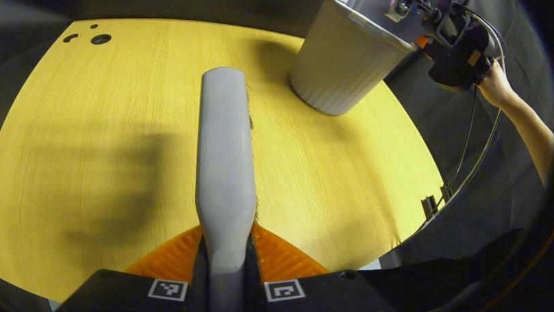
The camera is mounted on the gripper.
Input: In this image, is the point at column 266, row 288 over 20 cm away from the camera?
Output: No
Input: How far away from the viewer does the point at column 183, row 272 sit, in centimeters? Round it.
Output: 8 cm
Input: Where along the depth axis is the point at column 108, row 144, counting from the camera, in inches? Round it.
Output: 10 in
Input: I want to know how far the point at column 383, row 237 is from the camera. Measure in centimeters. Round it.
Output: 37 cm
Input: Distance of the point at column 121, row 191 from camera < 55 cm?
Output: Yes
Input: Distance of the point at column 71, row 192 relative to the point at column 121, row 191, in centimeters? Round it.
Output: 7 cm
